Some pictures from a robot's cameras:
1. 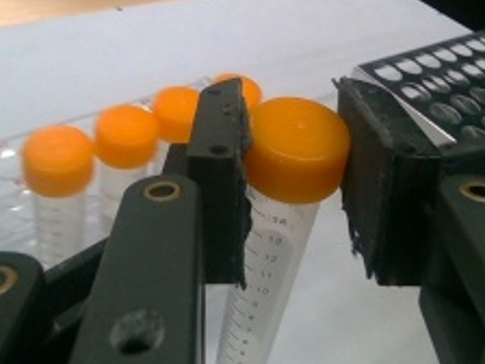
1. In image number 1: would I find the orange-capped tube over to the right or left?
left
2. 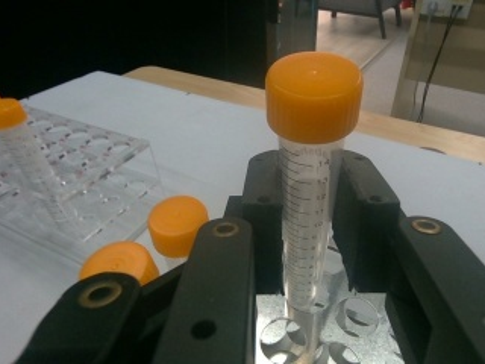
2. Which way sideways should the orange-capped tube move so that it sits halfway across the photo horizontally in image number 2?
right
